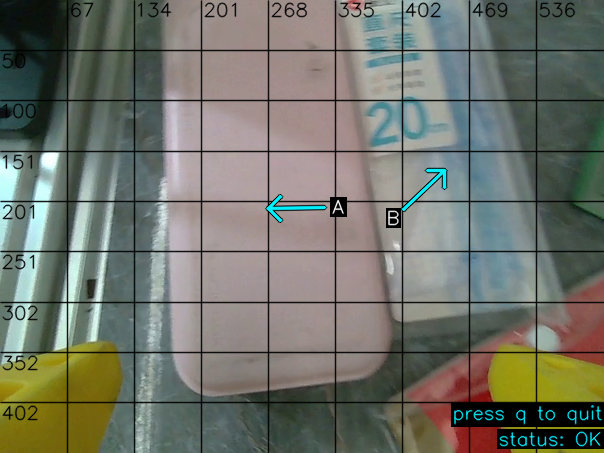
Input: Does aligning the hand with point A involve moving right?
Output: no
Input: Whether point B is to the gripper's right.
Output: yes
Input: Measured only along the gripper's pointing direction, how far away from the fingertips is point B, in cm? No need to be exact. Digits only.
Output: 11
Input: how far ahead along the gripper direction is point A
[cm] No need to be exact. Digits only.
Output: 8
